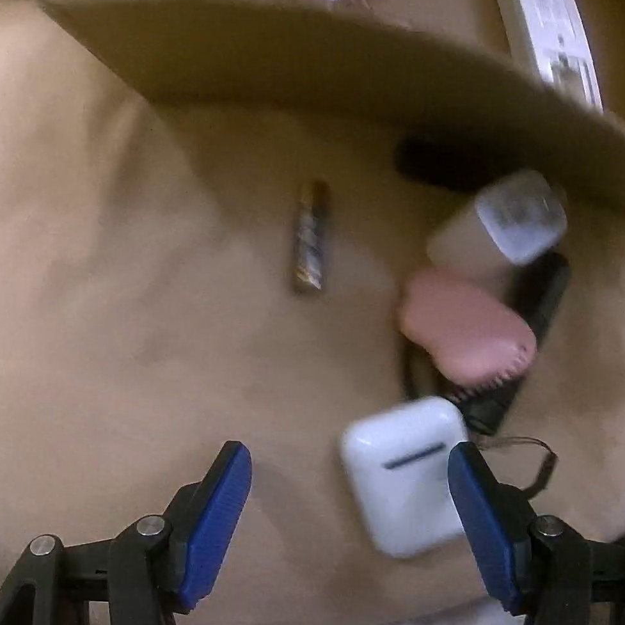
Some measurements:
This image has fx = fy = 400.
(1) If a robot told to pick up whichever of the pink comb at pixel (466, 330) or the battery at pixel (311, 243) is on the left grabbed the wrong one, which did it grab?
Solution: the pink comb
(2) If the pink comb at pixel (466, 330) is to end up where the battery at pixel (311, 243) is now, must it go left or right in the camera view?
Solution: left
